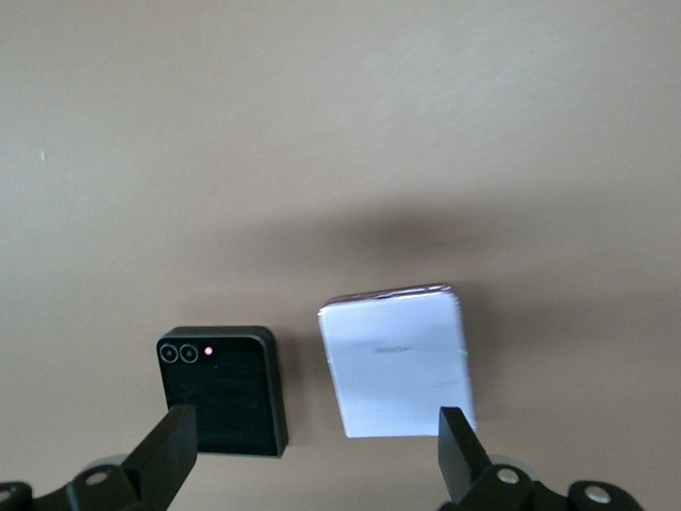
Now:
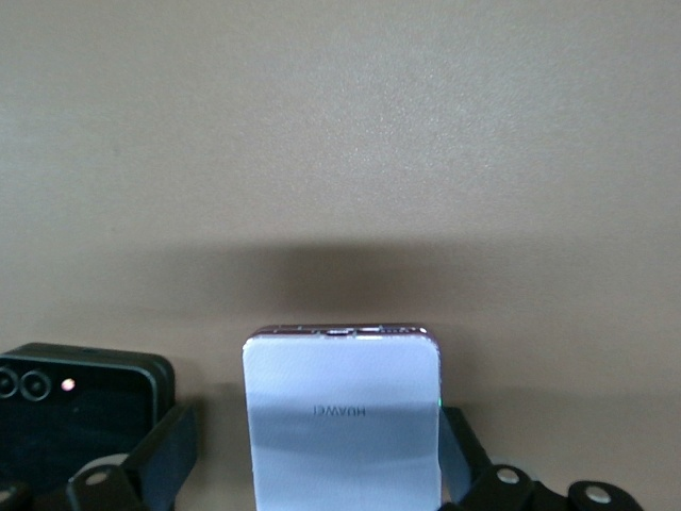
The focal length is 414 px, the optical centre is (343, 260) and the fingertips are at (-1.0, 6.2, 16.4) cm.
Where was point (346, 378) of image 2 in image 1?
[393, 326]
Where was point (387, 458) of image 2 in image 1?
[428, 379]
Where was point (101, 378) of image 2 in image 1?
[229, 344]
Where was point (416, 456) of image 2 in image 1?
[448, 375]
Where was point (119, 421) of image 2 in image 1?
[245, 371]
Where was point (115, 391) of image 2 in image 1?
[239, 352]
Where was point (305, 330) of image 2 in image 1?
[362, 297]
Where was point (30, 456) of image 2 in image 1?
[191, 399]
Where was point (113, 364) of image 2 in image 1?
[234, 335]
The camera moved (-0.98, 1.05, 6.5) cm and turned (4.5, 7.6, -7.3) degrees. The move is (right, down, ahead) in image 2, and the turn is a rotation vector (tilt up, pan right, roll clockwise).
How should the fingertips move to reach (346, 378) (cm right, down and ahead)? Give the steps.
In image 1: (393, 326)
Lens distortion: small
Corrected for the turn = (393, 326) rotated by (-4.5, -7.6, 7.3) degrees = (327, 362)
Disparity in x = 327 - 346 = -19 px
Pixels from centre = 327 - 343 = -16 px
Depth = (focal length · move right - pixels from centre · move ahead) / disparity = (414 · (-0.98) - (-16) · 6.5) / (-19) = (-405.72 - (-104)) / (-19) = -301.72 / (-19) = 15.9 cm
Right of the camera = (x - centre x) · depth / focal length = (346 - 343) · 15.9 / 414 = 0.1 cm
Down from the camera = (y - centre y) · depth / focal length = (378 - 260) · 15.9 / 414 = 4.5 cm
From the fingertips = (right, down, depth) - fingertips = (0.1, 4.5, 15.9) - (-1.0, 6.2, 16.4) = (1.1, -1.7, -0.5) cm
Would the fingertips close on that exact spot? maybe
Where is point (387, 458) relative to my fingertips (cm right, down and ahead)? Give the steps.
In image 1: (428, 379)
Lens distortion: small
Corrected for the turn = (428, 379) rotated by (-4.5, -7.6, 7.3) degrees = (356, 419)
Disparity in y = 419 - 458 = -39 px
Pixels from centre = 419 - 260 = 159 px
Depth = (focal length · move down - pixels from centre · move ahead) / disparity = (414 · 1.05 - 159 · 6.5) / (-39) = (434.7 - 1033.5) / (-39) = -598.8 / (-39) = 15.4 cm
Right of the camera = (x - centre x) · depth / focal length = (387 - 343) · 15.4 / 414 = 1.6 cm
Down from the camera = (y - centre y) · depth / focal length = (458 - 260) · 15.4 / 414 = 7.4 cm
From the fingertips = (right, down, depth) - fingertips = (1.6, 7.4, 15.4) - (-1.0, 6.2, 16.4) = (2.6, 1.2, -1.0) cm
Would the fingertips close on that exact spot? maybe
